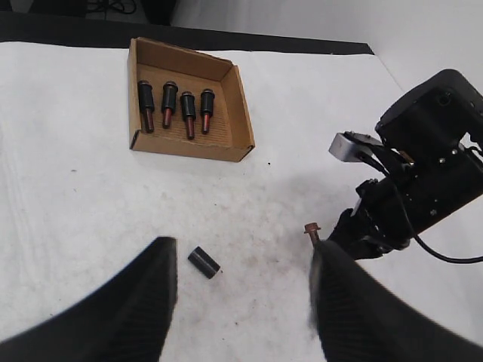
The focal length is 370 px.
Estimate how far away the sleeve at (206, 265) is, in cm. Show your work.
Real span ~ 3.4 cm
Endpoints: (192, 251), (215, 274)
Apparent span = sqrt((215 - 192)**2 + (274 - 251)**2) = 33 px
Distance from the camera = focal length * real span / apparent span = 370 * 3.4 / 33 = 38.1 cm
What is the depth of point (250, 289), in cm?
42.0
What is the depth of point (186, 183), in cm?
45.6
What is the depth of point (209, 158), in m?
0.492
